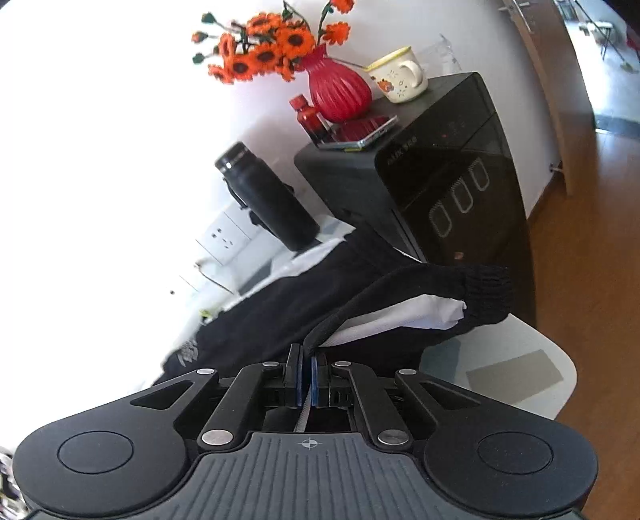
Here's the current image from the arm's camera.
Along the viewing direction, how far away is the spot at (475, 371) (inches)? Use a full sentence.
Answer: The distance from the camera to the spot at (475, 371) comes out to 9.2 inches.
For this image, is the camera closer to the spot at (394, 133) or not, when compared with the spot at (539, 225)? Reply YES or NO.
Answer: YES
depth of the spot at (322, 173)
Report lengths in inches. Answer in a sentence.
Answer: By my estimate, the spot at (322, 173) is 20.4 inches from the camera.
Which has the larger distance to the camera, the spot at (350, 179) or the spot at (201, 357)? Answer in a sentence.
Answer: Of the two, the spot at (350, 179) and the spot at (201, 357), the farther is the spot at (201, 357).
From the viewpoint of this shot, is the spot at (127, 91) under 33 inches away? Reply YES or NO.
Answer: YES
